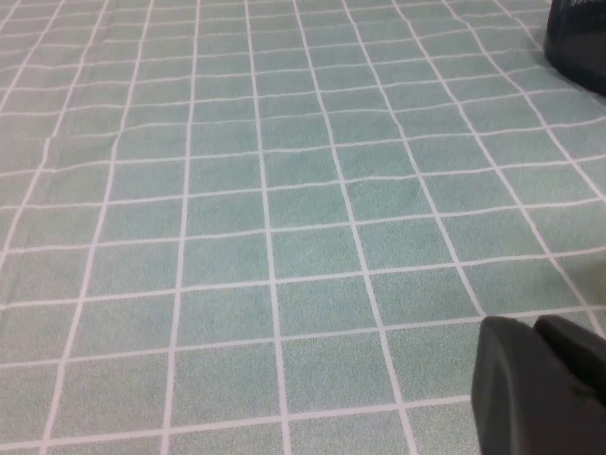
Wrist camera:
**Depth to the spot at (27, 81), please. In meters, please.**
0.465 m

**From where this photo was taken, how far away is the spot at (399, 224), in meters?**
0.317 m

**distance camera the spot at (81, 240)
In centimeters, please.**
31.7 cm

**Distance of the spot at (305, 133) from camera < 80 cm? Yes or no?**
yes

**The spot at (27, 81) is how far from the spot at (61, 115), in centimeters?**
6.9 cm

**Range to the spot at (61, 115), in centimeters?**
42.3 cm

